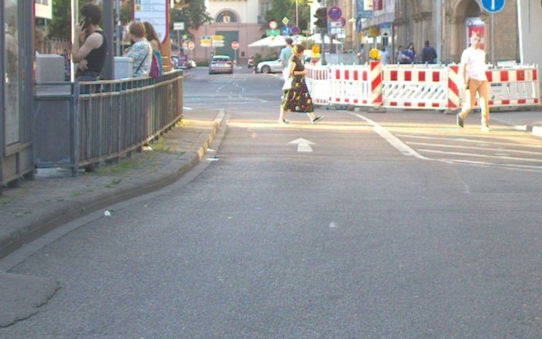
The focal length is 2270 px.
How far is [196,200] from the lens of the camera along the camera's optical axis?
2225cm

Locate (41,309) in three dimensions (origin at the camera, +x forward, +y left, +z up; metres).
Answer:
(12.88, 1.30, -0.78)

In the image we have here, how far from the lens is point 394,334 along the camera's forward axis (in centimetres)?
1215

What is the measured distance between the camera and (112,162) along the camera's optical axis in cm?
2457

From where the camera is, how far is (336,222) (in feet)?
64.2

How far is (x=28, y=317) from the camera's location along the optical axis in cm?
1255

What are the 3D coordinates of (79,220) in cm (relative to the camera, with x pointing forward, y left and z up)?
(1917, 161, -43)

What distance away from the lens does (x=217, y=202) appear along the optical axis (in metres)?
21.8

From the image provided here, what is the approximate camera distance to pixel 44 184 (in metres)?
21.8

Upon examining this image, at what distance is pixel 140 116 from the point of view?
2603 cm

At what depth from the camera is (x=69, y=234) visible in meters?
18.1
